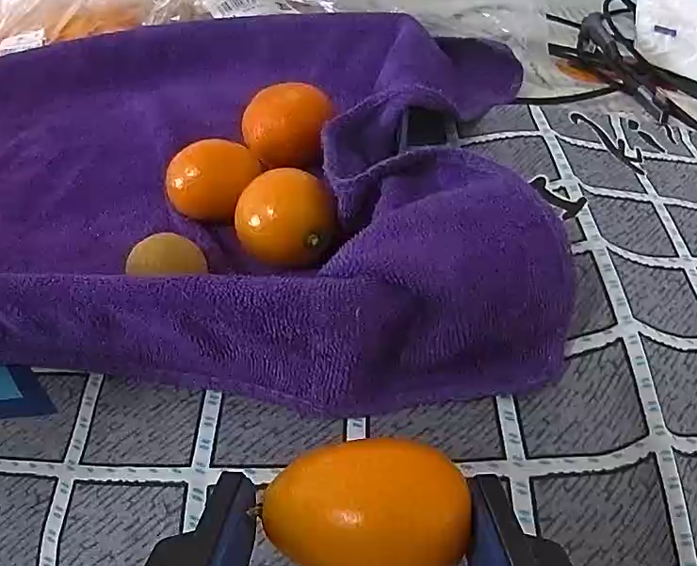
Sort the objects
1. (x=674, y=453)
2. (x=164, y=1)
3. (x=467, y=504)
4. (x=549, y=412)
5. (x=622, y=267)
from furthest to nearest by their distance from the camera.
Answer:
(x=164, y=1) > (x=622, y=267) > (x=549, y=412) > (x=674, y=453) > (x=467, y=504)

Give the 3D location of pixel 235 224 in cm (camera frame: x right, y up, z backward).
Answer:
(-3.8, 2.0, -19.3)

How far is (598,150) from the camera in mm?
245

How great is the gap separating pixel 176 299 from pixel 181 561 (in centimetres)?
8.2

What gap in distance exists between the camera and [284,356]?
0.153m

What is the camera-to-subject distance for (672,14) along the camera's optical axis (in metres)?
0.294

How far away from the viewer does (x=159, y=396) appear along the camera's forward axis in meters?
0.168

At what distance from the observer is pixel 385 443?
4.39 inches

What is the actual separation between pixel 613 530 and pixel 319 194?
13.2 centimetres

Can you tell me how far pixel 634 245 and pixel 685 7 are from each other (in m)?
0.208

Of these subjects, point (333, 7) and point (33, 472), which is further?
point (333, 7)

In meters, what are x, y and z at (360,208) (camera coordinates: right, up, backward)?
(0.004, 0.023, -0.179)

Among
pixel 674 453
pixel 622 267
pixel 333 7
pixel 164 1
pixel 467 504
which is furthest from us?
pixel 164 1

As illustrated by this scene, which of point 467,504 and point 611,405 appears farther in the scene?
point 611,405

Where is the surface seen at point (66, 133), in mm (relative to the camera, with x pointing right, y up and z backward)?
(-155, 86, -287)

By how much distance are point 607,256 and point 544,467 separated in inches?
3.14

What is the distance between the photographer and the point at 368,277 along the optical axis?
0.473 feet

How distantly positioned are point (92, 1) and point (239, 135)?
0.723ft

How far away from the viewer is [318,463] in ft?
0.353

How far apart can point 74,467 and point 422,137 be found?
0.558 feet

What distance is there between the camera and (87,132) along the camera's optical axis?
284 mm

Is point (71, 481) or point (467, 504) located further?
point (71, 481)

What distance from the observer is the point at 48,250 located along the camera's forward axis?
217 millimetres
